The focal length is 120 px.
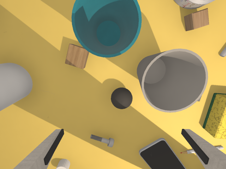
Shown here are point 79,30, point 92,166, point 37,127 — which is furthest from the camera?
point 92,166

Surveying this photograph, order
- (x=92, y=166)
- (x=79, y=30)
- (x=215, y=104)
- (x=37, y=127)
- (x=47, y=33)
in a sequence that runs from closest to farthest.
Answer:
(x=79, y=30) → (x=47, y=33) → (x=215, y=104) → (x=37, y=127) → (x=92, y=166)

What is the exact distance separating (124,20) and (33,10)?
0.17m

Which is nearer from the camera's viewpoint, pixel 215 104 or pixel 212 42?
pixel 212 42

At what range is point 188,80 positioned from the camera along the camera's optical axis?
0.632 ft

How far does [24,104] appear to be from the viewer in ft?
0.89

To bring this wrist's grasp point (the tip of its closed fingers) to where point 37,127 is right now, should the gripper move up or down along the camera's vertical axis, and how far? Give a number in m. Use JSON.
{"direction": "down", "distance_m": 0.057}

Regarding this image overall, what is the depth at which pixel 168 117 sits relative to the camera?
0.29m

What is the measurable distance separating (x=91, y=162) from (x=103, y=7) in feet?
1.13

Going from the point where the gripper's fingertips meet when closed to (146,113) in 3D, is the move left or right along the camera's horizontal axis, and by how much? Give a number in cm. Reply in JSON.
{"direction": "right", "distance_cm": 6.8}

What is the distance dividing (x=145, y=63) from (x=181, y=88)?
76 millimetres

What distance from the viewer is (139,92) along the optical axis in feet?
0.88

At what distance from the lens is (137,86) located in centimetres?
26.4

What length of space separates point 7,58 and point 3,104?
103mm

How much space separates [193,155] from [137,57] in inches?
11.57

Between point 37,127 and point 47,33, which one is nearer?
point 47,33

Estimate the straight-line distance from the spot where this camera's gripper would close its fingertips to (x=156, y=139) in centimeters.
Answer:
23.3

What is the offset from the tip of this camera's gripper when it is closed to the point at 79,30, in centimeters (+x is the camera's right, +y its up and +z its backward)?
(-4.7, 10.2, -2.6)

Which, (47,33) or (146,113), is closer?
(47,33)

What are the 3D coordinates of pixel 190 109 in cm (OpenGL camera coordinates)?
(17.6, -5.8, -28.2)

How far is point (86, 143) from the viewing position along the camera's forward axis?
303 mm

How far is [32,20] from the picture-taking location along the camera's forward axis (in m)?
0.23

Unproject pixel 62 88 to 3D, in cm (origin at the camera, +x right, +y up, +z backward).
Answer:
(-10.6, -0.8, -26.2)

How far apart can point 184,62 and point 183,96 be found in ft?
0.17

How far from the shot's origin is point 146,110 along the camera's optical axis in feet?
0.92

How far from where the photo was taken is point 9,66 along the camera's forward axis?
0.23 meters

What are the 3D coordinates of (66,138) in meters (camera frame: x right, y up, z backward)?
(-0.110, -0.128, -0.297)
